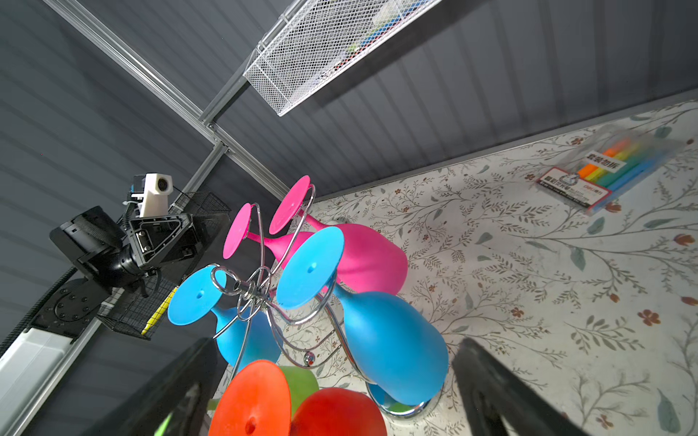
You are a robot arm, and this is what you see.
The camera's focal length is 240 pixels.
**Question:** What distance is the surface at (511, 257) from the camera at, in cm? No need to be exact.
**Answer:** approx. 42cm

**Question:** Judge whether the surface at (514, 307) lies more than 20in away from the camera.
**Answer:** no

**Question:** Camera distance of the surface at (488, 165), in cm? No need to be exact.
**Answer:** approx. 55cm

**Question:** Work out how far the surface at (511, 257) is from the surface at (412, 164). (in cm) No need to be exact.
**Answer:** approx. 37cm

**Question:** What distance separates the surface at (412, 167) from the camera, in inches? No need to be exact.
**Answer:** approx. 29in

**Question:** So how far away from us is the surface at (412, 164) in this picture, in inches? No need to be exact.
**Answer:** approx. 28in

